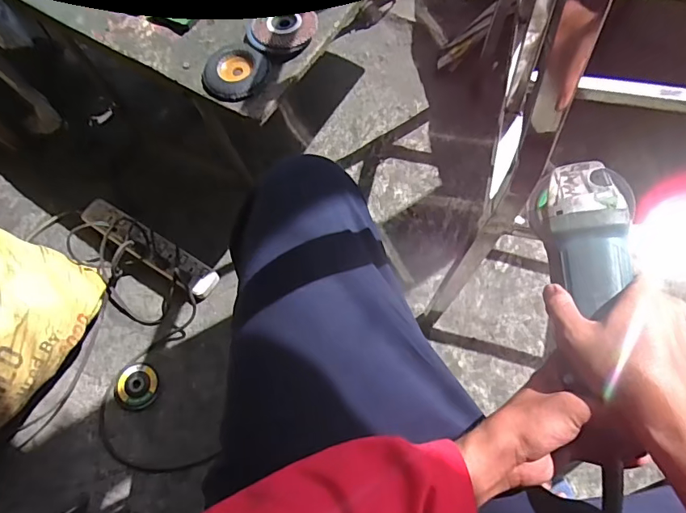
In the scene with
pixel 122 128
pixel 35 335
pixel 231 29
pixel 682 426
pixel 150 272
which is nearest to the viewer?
pixel 682 426

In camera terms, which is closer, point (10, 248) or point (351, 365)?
point (351, 365)

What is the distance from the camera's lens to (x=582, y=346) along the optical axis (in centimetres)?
33.4

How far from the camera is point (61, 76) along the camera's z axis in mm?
1072

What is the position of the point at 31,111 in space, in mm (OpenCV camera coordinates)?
(-783, -363, 1156)

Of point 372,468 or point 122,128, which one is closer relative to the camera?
point 372,468

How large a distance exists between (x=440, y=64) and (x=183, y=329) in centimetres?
86.2

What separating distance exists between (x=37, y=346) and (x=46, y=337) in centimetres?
2.1

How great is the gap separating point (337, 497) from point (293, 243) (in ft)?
0.637

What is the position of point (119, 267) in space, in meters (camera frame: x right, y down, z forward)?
(-0.466, 0.023, 0.958)

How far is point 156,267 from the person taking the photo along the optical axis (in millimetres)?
955

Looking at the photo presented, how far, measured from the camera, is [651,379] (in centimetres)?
30.4

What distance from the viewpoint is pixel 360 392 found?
0.363m

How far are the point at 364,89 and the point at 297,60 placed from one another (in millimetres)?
507

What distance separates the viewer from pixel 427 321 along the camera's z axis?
0.919 meters

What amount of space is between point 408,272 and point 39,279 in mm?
697

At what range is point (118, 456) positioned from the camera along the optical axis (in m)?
0.842

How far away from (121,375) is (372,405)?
2.334 feet

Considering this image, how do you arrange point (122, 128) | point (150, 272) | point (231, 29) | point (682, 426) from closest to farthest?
point (682, 426) → point (231, 29) → point (150, 272) → point (122, 128)

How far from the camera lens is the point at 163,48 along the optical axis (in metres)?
0.700

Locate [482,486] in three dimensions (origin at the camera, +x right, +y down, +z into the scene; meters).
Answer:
(0.100, 0.164, 0.329)

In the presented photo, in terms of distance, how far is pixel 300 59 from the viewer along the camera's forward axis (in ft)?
2.208

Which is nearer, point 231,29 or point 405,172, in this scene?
point 231,29
